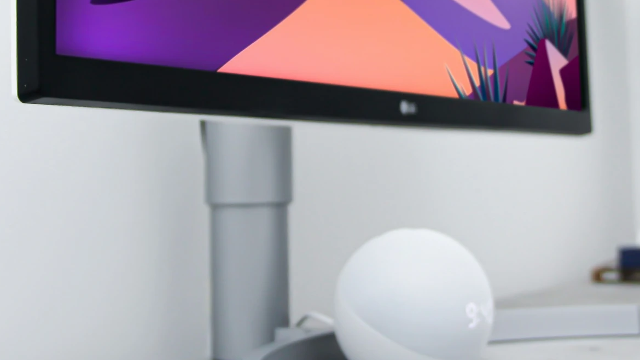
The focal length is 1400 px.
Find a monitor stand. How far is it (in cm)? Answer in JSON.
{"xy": [264, 283], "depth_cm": 81.5}
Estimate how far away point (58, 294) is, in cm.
79.4
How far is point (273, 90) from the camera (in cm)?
71.3
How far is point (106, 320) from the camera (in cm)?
81.5
